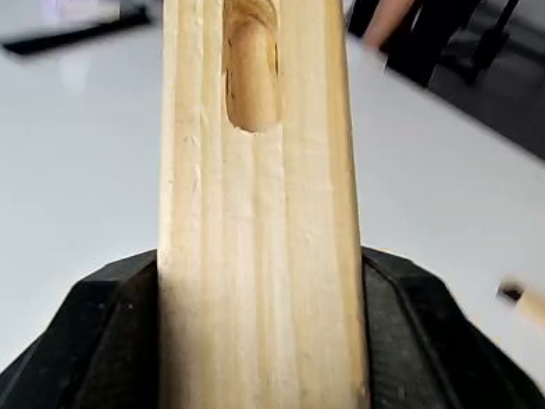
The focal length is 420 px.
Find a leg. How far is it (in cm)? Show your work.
Pixel: (257, 217)
Opposite edges: (160, 203), (355, 203)
Size in the image = 355 − 160 = 195 px
Physical size ≈ 4.0 cm
Distance from the camera = focal length × physical size / size in the image = 420 × 4.0 / 195 = 8.6 cm
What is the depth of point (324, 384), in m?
0.077
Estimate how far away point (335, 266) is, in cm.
8.2
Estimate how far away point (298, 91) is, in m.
0.091
